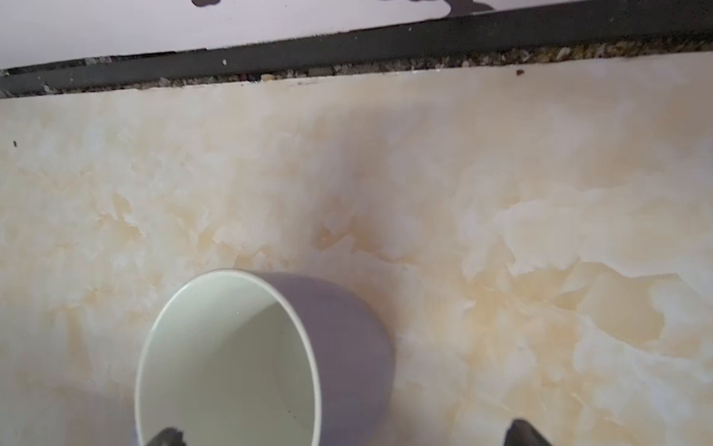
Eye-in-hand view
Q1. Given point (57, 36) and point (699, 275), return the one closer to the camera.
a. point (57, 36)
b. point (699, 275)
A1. b.

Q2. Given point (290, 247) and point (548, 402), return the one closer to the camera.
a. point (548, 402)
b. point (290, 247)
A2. a.

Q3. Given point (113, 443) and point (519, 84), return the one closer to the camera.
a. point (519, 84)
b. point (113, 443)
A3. a.

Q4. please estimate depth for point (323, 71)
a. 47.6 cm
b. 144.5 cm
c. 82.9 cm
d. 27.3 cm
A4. d.

